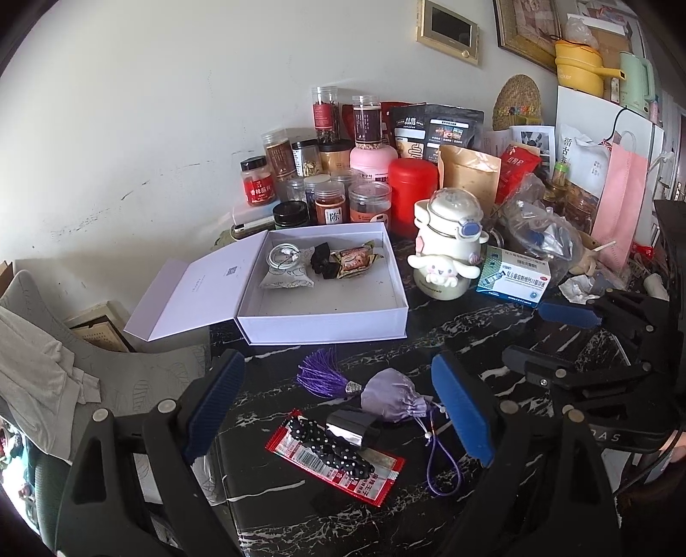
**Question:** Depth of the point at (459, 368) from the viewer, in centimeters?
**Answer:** 9.3 cm

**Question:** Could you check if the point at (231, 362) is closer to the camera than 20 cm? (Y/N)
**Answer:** Y

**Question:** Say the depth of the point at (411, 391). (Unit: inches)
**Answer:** 10.1 in

